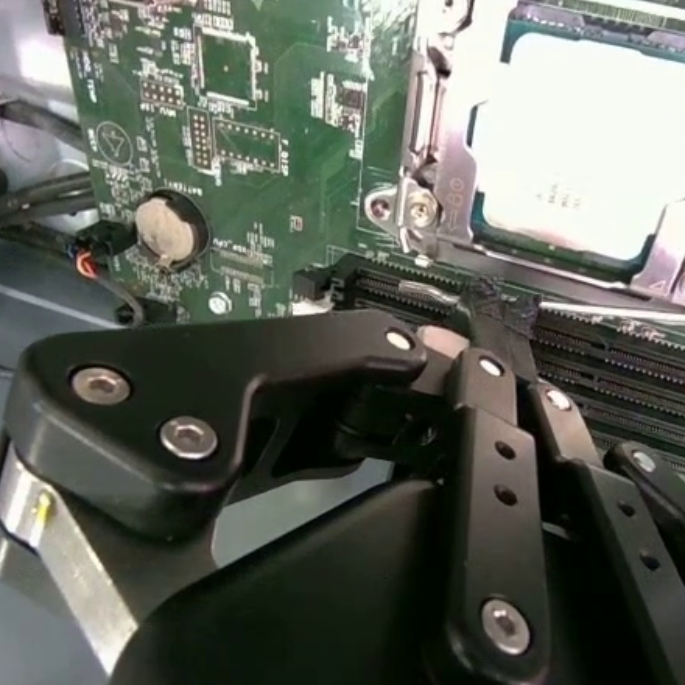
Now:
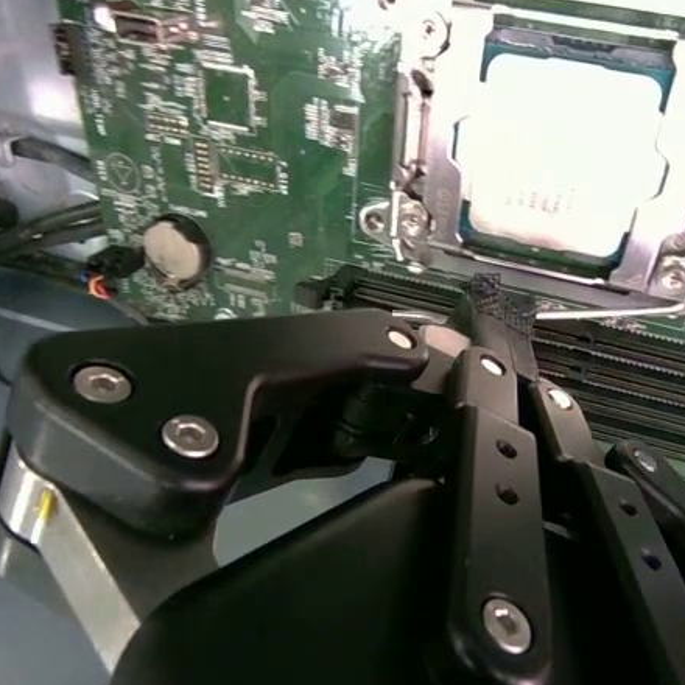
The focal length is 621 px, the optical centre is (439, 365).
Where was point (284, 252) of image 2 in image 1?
[283, 237]
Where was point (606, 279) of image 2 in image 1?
[627, 283]
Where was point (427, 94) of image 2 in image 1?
[443, 74]
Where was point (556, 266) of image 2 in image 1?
[573, 267]
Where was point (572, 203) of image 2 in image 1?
[594, 200]
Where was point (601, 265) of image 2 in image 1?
[622, 268]
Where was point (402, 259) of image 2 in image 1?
[408, 250]
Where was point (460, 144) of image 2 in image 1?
[476, 130]
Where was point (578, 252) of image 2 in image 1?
[597, 254]
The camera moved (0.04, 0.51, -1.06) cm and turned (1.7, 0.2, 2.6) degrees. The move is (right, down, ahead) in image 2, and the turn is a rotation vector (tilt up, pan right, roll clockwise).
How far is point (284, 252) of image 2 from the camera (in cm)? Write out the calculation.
In image 1: (283, 237)
Lens distortion: small
With the camera's turn undone = (283, 237) rotated by (-1.7, -0.2, -2.6) degrees = (276, 263)
Shift in y = 263 − 252 = 11 px
Pixels from centre = 263 − 365 = -102 px
Depth = (focal length × move down − pixels from centre × move ahead) / shift = (621 × 0.51 − (-102) × (-1.06)) / 11 = (316.71 − 108.12) / 11 = 208.59 / 11 = 19.0 cm
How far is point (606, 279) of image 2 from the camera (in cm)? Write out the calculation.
In image 1: (627, 283)
Lens distortion: small
With the camera's turn undone = (627, 283) rotated by (-1.7, -0.2, -2.6) degrees = (620, 293)
Shift in x = 620 − 606 = 14 px
Pixels from centre = 620 − 439 = 181 px
Depth = (focal length × move right − pixels from centre × move ahead) / shift = (621 × 0.04 − 181 × (-1.06)) / 14 = (24.84 − (-191.86)) / 14 = 216.7 / 14 = 15.5 cm
